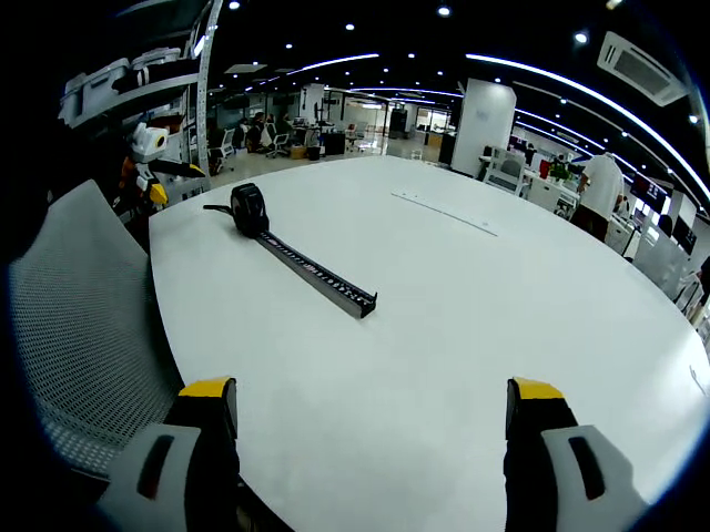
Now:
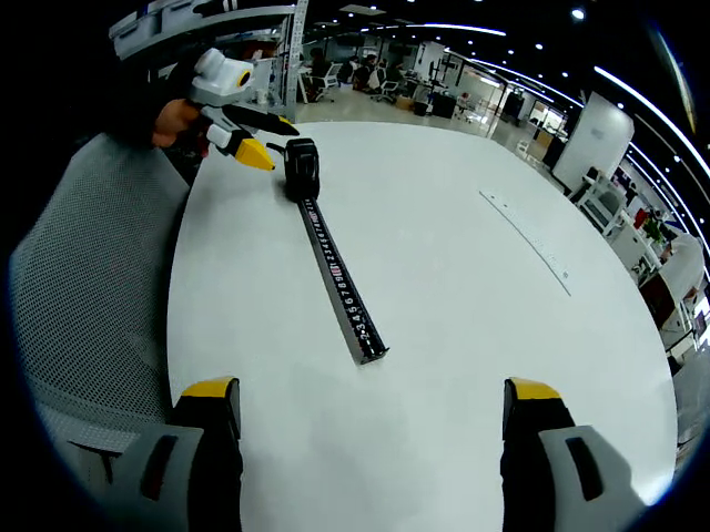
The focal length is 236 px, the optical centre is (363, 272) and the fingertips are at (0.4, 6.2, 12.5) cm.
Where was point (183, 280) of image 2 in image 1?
[171, 310]
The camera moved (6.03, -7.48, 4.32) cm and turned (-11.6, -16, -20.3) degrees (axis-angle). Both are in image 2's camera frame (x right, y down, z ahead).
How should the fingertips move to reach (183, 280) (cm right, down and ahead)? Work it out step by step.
Same point in image 1: (171, 310)
Lens distortion: large, but it has little effect on this depth
Without the rotation = (171, 310) rotated by (11.6, 16, 20.3) degrees = (266, 212)
Shift in x = 266 - 183 = 83 px
Pixels from centre = 266 - 363 = -97 px
Depth = (focal length * move right - pixels from centre * move ahead) / shift = (236 * 6.03 - (-97) * 4.32) / 83 = (1423.08 - (-419.04)) / 83 = 1842.12 / 83 = 22.2 cm
Right of the camera: about -21.6 cm
Down from the camera: about 1.1 cm
From the fingertips = (right, down, depth) - fingertips = (-21.6, 1.1, 22.2) - (0.4, 6.2, 12.5) = (-22.0, -5.1, 9.7) cm
Between the fingers? no
